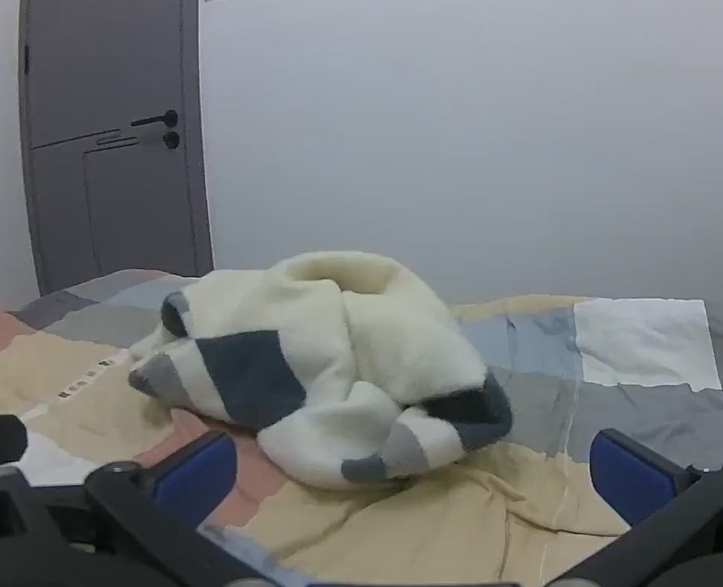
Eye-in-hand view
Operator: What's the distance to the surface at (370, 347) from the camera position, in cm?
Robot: 49
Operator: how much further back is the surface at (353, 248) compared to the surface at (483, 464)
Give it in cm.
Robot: 104
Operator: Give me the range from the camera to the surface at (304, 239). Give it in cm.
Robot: 156
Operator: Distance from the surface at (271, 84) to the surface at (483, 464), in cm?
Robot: 131
